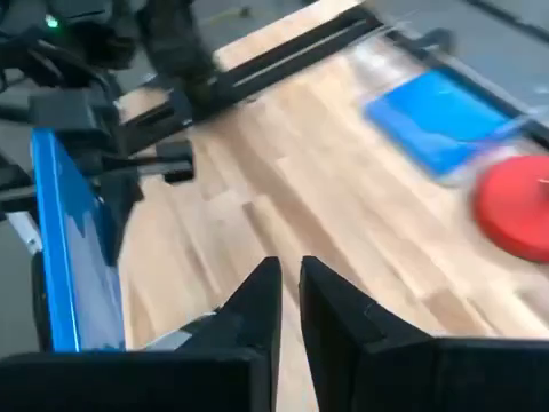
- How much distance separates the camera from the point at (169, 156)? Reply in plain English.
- 33.4 cm, roughly.
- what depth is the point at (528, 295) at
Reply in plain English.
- Its depth is about 43.6 cm.
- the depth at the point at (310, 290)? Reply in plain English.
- The camera is 8.7 cm from the point at (310, 290).
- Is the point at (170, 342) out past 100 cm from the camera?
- nope
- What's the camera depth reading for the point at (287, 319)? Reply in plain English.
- 46.7 cm.
